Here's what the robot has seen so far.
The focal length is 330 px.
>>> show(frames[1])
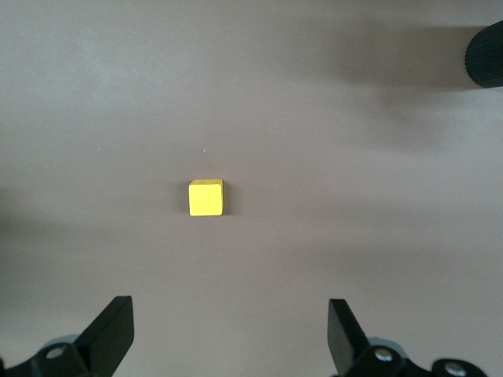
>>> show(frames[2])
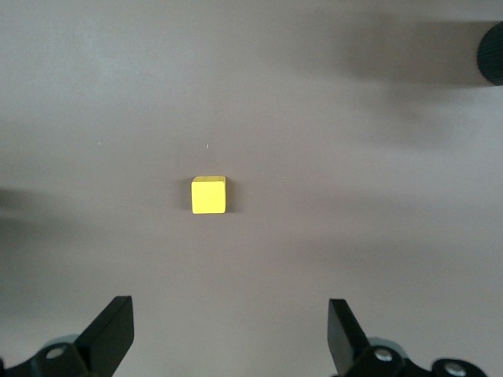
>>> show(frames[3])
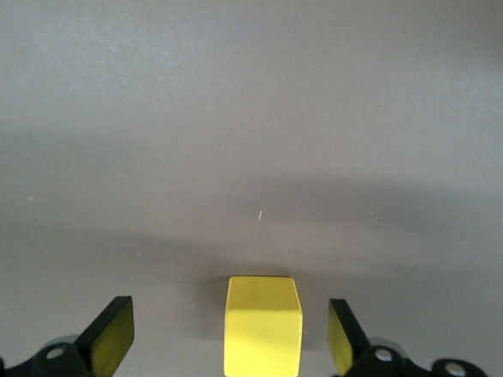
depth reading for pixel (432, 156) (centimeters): 24
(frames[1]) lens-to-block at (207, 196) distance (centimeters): 52
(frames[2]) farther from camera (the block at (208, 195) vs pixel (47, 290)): pixel (47, 290)
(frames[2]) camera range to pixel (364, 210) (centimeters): 56
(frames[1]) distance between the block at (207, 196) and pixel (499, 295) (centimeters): 57
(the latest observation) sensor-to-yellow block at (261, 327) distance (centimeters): 21
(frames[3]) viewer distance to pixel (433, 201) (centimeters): 24
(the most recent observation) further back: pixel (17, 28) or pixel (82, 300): pixel (82, 300)
